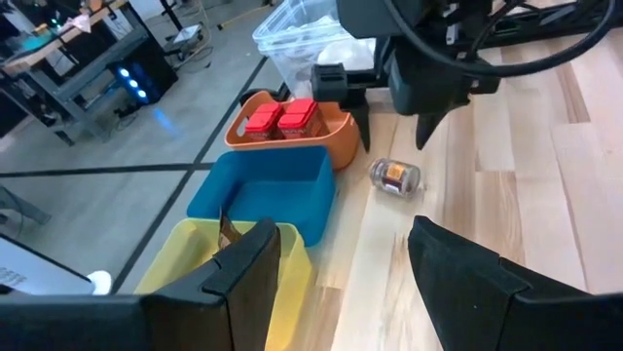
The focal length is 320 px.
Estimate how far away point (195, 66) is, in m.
4.066
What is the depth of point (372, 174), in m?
0.434
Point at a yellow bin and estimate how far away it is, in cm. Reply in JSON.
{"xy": [191, 245], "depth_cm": 44.5}
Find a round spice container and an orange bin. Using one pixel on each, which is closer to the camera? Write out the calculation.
Round spice container: at (394, 175), depth: about 40.9 cm
Orange bin: at (341, 140), depth: about 45.3 cm
Comparison: 40.9 < 45.3
Answer: round spice container
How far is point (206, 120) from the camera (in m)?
2.931
